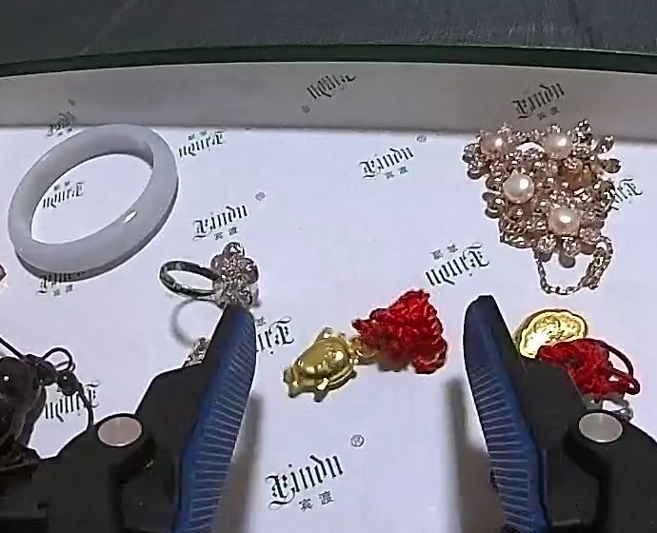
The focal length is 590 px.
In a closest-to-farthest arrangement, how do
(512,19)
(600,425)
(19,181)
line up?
(600,425), (19,181), (512,19)

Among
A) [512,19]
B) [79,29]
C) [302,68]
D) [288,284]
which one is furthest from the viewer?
[79,29]

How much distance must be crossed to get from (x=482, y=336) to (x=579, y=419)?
3.1cm

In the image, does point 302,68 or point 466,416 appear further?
point 302,68

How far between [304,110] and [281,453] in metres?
0.123

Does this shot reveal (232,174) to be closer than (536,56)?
No

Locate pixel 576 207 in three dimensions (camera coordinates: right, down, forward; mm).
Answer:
(74, -16, 164)

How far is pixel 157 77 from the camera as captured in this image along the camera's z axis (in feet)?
0.694

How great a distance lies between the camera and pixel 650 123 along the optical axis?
0.175 m

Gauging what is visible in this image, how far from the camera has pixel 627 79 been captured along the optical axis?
0.549 ft

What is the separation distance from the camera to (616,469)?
0.231 ft

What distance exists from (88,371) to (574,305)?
0.463 feet

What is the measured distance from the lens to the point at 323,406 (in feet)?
0.484

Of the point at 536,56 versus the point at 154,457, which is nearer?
the point at 154,457

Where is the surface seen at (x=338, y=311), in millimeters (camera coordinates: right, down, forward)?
(3, 13, 164)

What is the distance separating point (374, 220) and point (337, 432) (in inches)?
2.75

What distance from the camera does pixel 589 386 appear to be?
13.0cm

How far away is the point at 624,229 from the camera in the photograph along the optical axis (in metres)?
0.163

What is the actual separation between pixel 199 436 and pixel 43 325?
116mm

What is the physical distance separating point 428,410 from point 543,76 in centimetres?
11.3

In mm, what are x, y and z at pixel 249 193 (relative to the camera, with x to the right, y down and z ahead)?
(-27, -24, 197)

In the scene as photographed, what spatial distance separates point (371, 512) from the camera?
12.9cm

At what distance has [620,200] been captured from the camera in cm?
17.0
